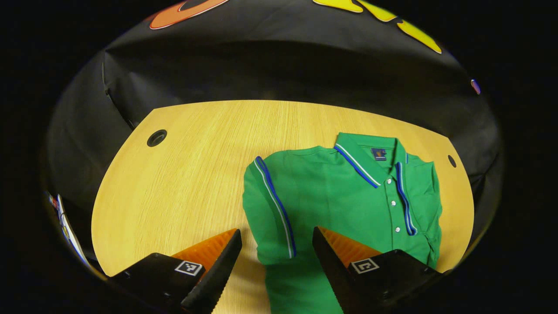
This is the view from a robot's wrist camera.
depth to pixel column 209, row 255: 7 cm
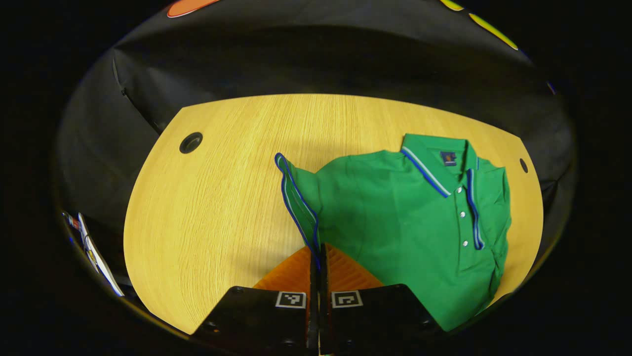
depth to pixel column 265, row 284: 8 cm
